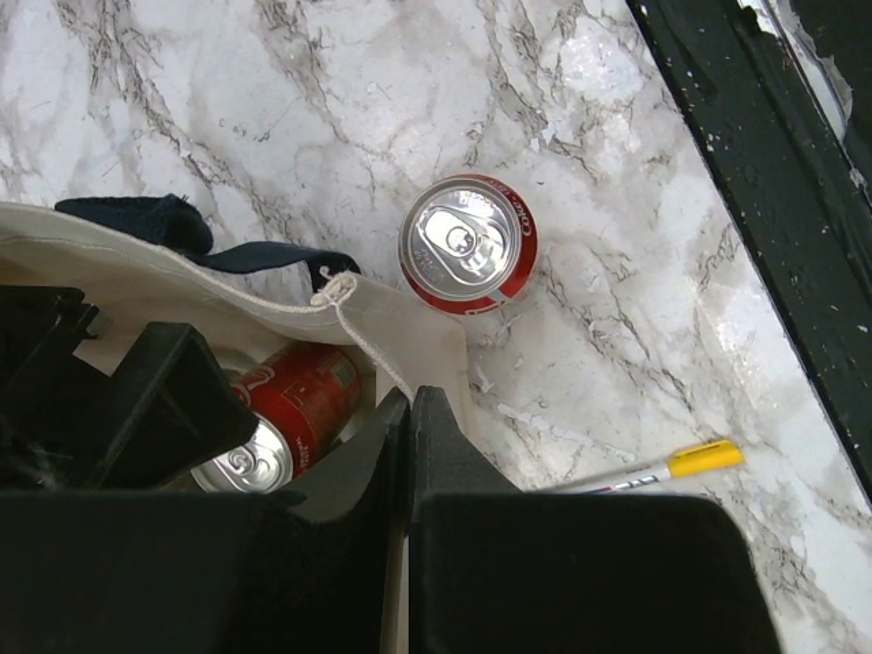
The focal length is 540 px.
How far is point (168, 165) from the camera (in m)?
0.394
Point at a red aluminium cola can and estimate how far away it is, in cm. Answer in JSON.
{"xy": [468, 235], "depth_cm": 23.4}
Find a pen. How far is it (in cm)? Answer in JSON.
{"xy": [715, 455], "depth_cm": 31.2}
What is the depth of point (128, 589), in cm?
3.0
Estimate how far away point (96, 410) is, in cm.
17.1
